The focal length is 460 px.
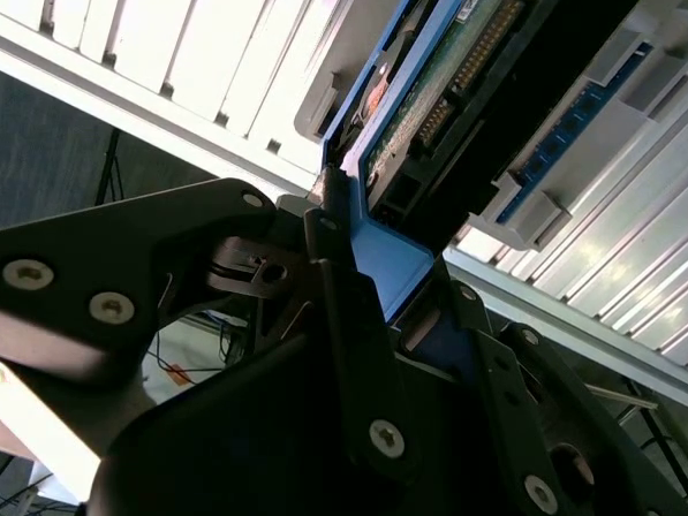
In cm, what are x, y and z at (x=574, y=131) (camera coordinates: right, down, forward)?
(14.5, -7.9, 28.5)

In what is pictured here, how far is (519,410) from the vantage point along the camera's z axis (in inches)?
3.27

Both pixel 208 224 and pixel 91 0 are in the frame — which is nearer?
pixel 208 224

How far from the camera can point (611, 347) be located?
0.43 metres

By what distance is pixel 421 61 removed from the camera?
0.14m

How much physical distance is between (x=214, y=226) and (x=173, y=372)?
1401mm

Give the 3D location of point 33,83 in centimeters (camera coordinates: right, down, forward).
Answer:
(-20.5, -11.5, 29.4)

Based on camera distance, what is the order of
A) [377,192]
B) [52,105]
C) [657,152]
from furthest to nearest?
[52,105] > [657,152] > [377,192]

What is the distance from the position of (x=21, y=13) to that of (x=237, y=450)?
0.33m

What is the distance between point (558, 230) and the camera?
32.3 centimetres

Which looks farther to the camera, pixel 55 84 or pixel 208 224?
pixel 55 84

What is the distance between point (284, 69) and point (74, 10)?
13.0 centimetres

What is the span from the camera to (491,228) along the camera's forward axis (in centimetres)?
34.4

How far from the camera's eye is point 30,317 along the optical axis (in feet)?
0.20

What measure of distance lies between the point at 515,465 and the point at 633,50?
0.28 meters

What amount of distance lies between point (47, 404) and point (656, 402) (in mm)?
1718

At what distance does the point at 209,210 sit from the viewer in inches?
3.83

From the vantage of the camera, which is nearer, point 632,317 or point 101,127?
point 632,317

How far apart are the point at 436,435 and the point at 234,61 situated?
0.28 metres

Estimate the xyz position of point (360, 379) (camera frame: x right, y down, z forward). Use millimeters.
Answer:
(3, 19, 72)

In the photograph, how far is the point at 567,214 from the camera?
1.034 ft

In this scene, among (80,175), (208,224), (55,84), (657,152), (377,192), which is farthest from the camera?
(80,175)

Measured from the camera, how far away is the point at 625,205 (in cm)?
34.1
